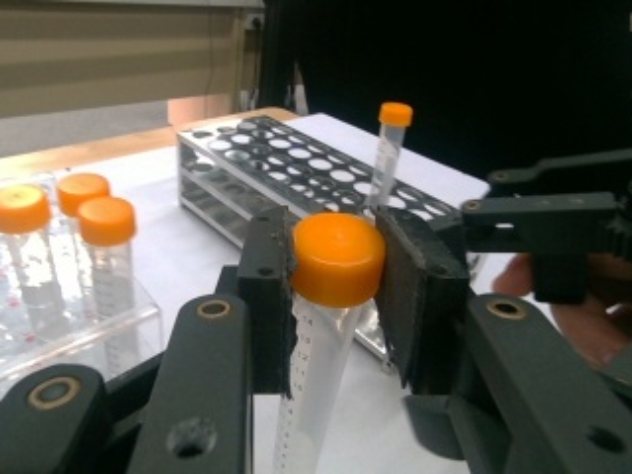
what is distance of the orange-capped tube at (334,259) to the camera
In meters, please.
The orange-capped tube at (334,259) sits about 0.092m away.
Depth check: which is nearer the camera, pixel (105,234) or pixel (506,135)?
Pixel (105,234), by the look of it.
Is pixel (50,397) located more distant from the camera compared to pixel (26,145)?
No
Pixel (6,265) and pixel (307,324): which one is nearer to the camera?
Closer: pixel (307,324)
